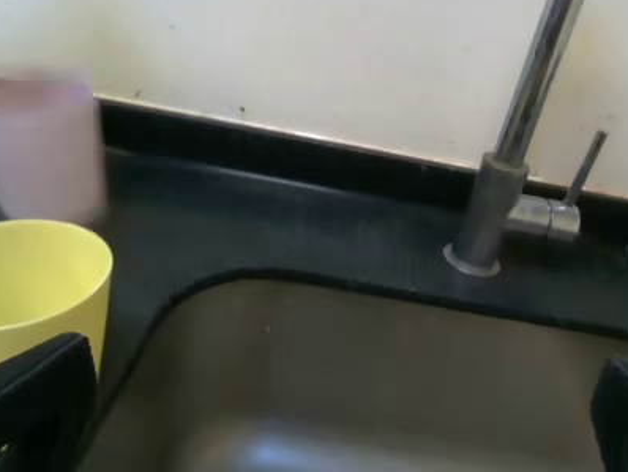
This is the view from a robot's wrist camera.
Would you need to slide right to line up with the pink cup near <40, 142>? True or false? false
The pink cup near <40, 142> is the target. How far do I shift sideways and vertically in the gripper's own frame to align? left by 19.5 cm, down by 5.2 cm
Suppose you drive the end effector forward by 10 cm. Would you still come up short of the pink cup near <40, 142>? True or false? true
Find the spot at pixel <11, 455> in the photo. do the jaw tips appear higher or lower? higher
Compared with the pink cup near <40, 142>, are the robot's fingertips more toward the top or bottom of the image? bottom
